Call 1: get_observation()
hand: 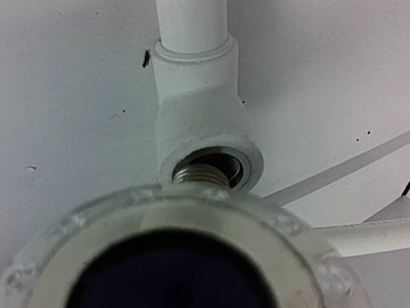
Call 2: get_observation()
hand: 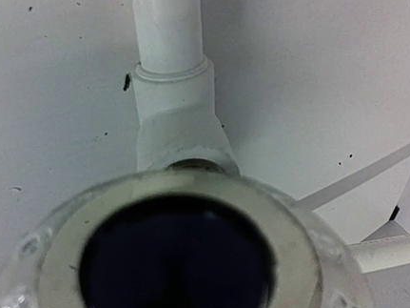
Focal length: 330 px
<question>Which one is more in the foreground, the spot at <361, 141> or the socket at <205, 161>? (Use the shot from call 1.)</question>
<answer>the socket at <205, 161></answer>
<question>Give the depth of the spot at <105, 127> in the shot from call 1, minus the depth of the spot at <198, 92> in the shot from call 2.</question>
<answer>1.0 inches</answer>
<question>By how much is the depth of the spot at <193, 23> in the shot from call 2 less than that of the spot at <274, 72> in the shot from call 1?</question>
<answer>2.4 inches</answer>
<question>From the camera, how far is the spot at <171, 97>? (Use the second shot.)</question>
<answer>4.7 inches</answer>
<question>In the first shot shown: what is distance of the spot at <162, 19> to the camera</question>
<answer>4.2 inches</answer>
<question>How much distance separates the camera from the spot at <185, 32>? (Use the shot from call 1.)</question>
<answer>4.2 inches</answer>
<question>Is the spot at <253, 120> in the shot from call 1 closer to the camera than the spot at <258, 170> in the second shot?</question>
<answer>yes</answer>
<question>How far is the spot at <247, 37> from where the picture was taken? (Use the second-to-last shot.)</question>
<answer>6.0 inches</answer>
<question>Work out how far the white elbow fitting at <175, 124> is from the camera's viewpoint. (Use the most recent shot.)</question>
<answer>4.6 inches</answer>
